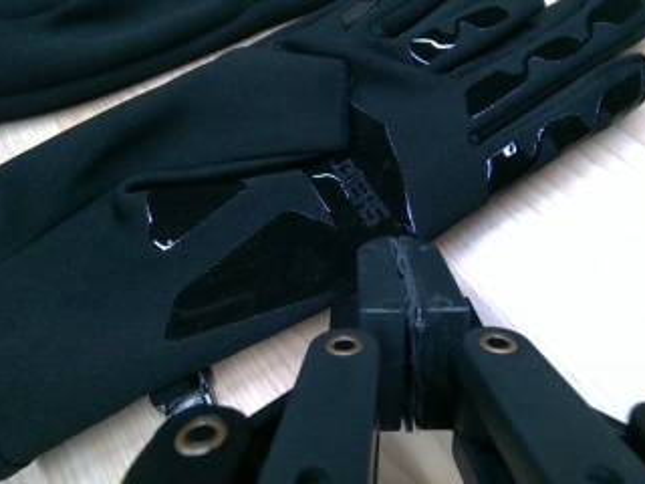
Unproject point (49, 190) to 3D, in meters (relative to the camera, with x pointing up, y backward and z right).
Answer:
(0.014, -0.120, -0.071)

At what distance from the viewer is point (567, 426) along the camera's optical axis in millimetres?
48

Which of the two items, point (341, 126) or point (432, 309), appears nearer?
point (432, 309)

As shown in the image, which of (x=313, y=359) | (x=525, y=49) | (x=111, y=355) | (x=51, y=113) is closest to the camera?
(x=313, y=359)

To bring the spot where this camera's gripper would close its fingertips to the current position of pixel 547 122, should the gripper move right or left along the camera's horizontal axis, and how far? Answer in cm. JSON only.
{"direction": "right", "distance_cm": 3.6}

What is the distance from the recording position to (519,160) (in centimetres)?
10.0

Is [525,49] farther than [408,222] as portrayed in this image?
Yes

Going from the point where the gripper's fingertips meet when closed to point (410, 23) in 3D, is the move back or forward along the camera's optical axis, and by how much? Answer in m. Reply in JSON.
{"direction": "forward", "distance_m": 0.031}

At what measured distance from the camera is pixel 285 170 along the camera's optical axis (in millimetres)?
114

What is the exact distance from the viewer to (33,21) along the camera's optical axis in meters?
0.17

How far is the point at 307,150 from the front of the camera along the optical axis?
4.45 inches

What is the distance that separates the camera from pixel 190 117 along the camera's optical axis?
0.405 feet

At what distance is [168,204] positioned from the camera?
0.11 m

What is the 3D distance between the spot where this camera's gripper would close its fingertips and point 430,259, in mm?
28

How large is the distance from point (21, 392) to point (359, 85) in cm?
10.9

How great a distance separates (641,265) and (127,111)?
0.14 metres

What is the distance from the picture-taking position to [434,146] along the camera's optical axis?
10.4 centimetres

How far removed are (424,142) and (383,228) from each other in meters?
0.02

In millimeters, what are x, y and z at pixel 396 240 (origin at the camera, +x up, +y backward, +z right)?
(0, -93, 16)

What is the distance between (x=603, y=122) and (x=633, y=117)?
0.02 metres

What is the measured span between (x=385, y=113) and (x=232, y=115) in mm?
42

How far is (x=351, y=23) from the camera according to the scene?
0.471ft

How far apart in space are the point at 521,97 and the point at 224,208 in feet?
0.26

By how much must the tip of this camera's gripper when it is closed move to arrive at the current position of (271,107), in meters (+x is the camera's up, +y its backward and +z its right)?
(0.043, -0.009, -0.032)

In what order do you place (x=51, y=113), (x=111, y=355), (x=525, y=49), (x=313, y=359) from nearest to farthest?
1. (x=313, y=359)
2. (x=111, y=355)
3. (x=525, y=49)
4. (x=51, y=113)

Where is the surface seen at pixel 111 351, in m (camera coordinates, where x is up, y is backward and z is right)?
(-0.023, -0.096, -0.044)

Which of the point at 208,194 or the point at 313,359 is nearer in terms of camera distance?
the point at 313,359
